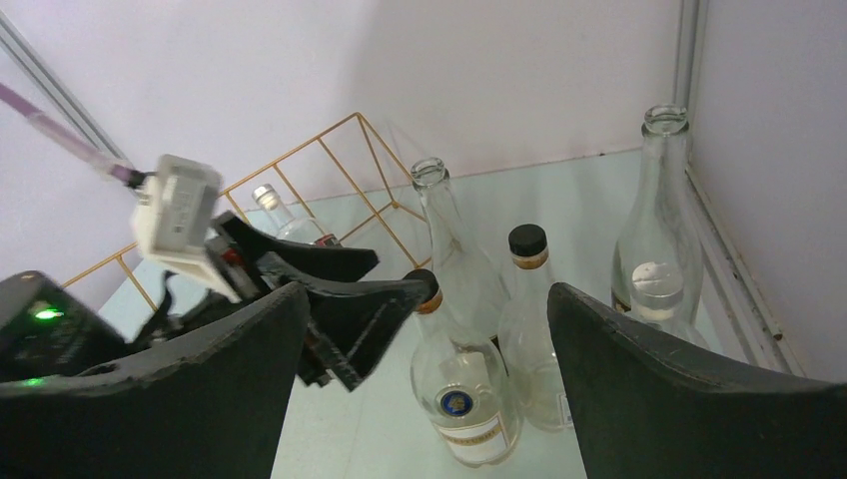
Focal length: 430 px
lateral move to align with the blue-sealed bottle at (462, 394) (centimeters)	right: 3
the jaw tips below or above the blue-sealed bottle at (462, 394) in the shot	above
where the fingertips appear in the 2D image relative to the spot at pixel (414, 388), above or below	above
